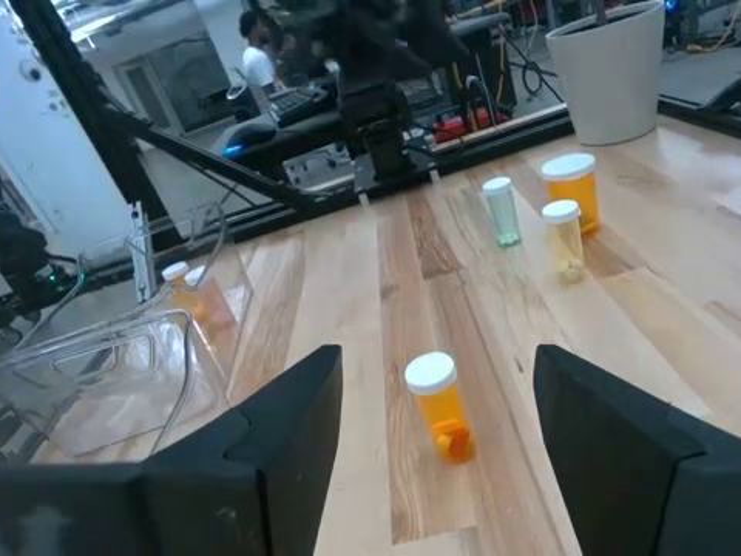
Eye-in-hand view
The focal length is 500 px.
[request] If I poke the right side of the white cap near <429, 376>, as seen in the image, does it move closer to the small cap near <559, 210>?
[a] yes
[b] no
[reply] b
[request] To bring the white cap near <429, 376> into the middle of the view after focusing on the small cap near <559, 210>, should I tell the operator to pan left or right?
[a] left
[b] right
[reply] a
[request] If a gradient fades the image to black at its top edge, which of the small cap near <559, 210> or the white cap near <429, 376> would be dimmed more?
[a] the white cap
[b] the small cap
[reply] b
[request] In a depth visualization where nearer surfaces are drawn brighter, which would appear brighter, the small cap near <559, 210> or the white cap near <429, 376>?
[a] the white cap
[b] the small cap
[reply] a
